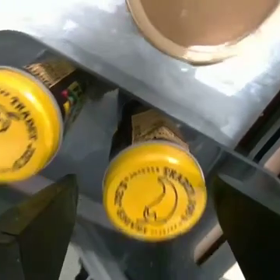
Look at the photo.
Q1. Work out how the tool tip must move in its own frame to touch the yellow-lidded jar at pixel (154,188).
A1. 0.3 cm right; 0.4 cm down; 0.3 cm forward

